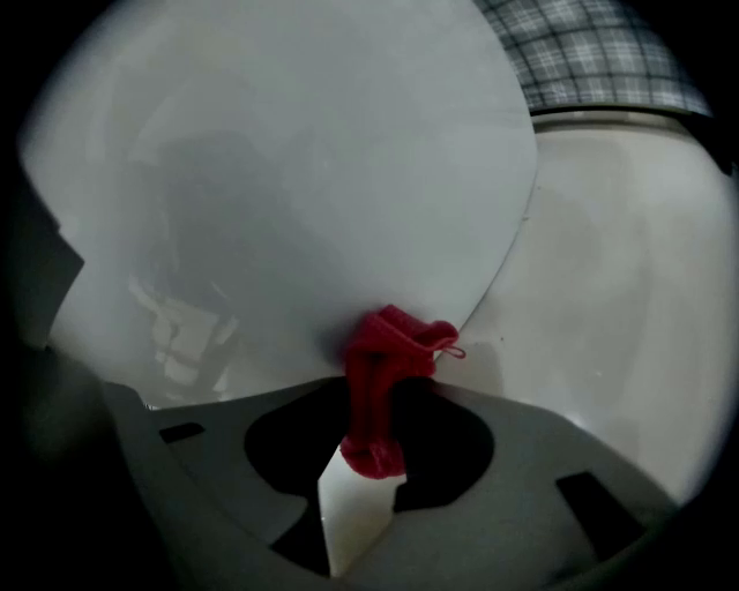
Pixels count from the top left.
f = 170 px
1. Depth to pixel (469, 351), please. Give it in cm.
About 16.2 centimetres.
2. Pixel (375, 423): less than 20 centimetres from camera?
Yes.
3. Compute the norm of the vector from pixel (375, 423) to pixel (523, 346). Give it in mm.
About 144 millimetres.
